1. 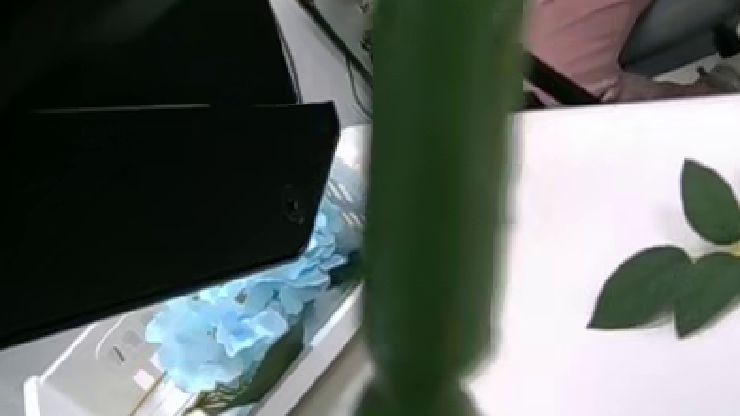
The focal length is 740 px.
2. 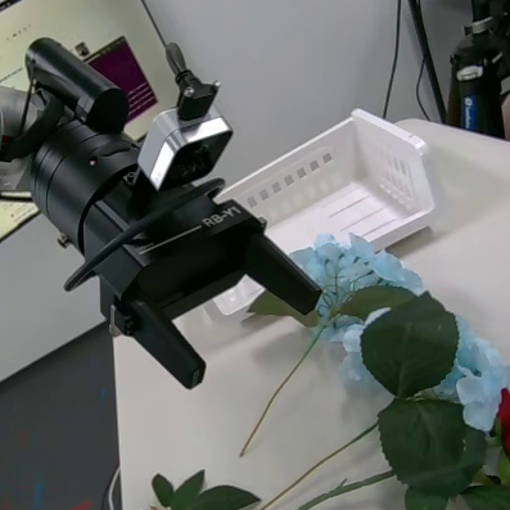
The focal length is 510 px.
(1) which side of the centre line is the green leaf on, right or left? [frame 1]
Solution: right
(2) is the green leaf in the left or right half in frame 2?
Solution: right
